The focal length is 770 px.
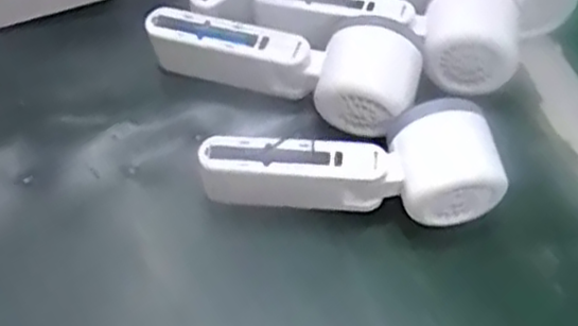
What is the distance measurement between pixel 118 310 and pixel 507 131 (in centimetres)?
25.4

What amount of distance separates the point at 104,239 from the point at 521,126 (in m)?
0.259

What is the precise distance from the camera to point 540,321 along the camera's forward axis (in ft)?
1.372

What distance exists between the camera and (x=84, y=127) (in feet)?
1.512

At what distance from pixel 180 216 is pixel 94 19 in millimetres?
161

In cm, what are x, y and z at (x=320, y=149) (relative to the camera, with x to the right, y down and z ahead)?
(1.7, -0.7, 41.5)

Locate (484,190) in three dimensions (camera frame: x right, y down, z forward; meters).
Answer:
(0.106, 0.015, 0.419)

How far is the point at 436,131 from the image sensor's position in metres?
0.416

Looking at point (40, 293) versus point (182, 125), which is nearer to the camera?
point (40, 293)

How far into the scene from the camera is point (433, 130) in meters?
0.418

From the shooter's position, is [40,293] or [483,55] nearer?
[40,293]

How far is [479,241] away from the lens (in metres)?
0.444

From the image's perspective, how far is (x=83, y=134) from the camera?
18.12 inches

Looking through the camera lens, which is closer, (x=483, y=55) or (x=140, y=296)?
(x=140, y=296)

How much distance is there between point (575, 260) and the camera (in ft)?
1.438

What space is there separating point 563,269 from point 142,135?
256mm

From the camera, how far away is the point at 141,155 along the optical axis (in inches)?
17.63

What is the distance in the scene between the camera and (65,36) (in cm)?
51.3

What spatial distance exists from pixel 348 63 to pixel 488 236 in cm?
12.9

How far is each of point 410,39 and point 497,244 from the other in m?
0.132

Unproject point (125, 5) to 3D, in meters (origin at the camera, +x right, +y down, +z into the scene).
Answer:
(-0.109, -0.104, 0.516)
